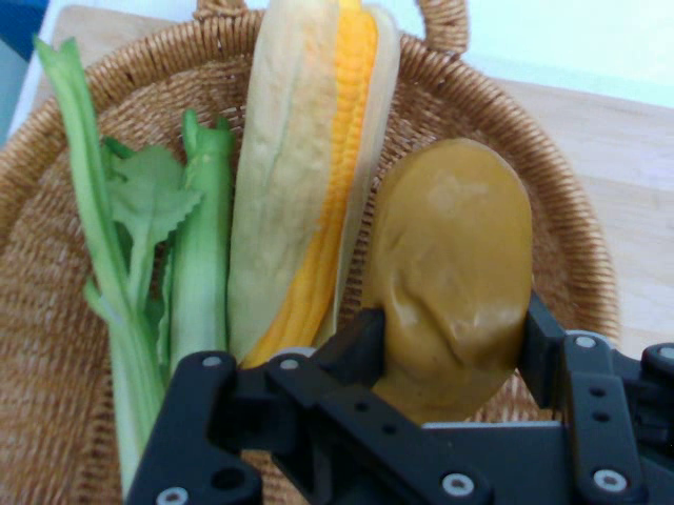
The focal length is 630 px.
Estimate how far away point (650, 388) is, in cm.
14.3
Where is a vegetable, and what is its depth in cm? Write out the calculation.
Pixel: (455, 269)
Edges: (364, 281), (532, 281)
Apparent size = 532 - 364 = 168 px
True size ≈ 4.7 cm
Distance from the camera = focal length · true size / apparent size = 630 · 4.7 / 168 = 17.6 cm
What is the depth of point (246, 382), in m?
0.143
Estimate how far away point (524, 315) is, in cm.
17.4
